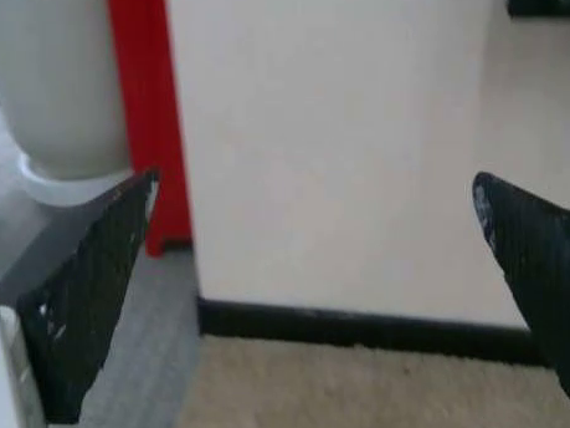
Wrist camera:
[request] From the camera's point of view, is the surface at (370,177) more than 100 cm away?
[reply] no
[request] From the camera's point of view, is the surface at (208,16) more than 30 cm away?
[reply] yes
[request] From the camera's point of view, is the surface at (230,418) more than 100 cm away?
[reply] no
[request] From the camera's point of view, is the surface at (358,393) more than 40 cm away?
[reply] yes
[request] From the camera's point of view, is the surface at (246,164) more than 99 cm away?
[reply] no
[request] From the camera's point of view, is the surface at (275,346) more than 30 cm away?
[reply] yes
